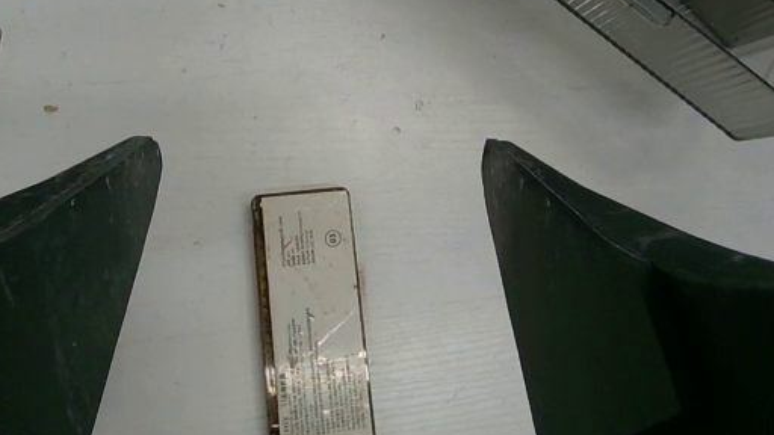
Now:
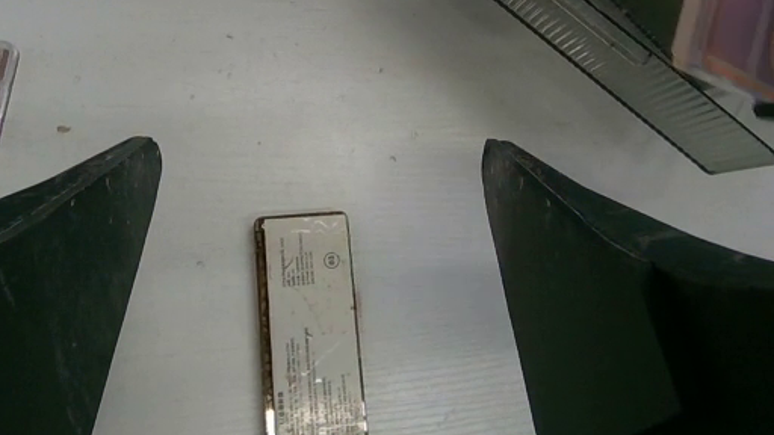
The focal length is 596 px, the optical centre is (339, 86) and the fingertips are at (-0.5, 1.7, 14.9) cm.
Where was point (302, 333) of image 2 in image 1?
[304, 313]
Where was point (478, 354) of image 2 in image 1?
[488, 329]
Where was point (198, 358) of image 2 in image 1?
[198, 340]
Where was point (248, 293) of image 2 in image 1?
[247, 273]
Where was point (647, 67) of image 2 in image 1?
[670, 28]
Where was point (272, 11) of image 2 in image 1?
out of view
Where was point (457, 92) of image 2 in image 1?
[464, 58]
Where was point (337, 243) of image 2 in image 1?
[339, 220]
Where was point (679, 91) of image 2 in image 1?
[704, 53]
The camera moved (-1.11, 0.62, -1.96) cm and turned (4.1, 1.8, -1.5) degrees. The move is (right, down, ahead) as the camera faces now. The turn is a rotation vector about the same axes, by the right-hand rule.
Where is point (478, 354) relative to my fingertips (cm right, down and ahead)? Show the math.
In image 1: (488, 329)
Lens distortion: small
Corrected for the turn = (488, 329) rotated by (-4.1, -1.8, 1.5) degrees = (466, 382)
Shift in y = 382 - 354 = 28 px
Pixels from centre = 382 - 86 = 296 px
Depth = (focal length * move down - pixels from centre * move ahead) / shift = (596 * 0.62 - 296 * (-1.96)) / 28 = (369.52 - (-580.16)) / 28 = 949.68 / 28 = 33.9 cm
Right of the camera ~ 8.0 cm
Down from the camera ~ 15.4 cm
From the fingertips = (right, down, depth) - fingertips = (8.0, 15.4, 33.9) - (-0.5, 1.7, 14.9) = (8.5, 13.7, 19.0) cm
Between the fingers? no
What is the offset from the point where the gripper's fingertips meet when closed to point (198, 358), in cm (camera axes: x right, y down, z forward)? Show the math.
In image 1: (198, 340)
Lens distortion: small
Corrected for the turn = (198, 340) rotated by (-4.1, -1.8, 1.5) degrees = (165, 390)
Shift in x = 165 - 198 = -33 px
Pixels from centre = 165 - 339 = -174 px
Depth = (focal length * move right - pixels from centre * move ahead) / shift = (596 * (-1.11) - (-174) * (-1.96)) / (-33) = (-661.56 - 341.04) / (-33) = -1002.6 / (-33) = 30.4 cm
Right of the camera ~ -7.2 cm
Down from the camera ~ 14.0 cm
From the fingertips = (right, down, depth) - fingertips = (-7.2, 14.0, 30.4) - (-0.5, 1.7, 14.9) = (-6.7, 12.3, 15.5) cm
Between the fingers? no
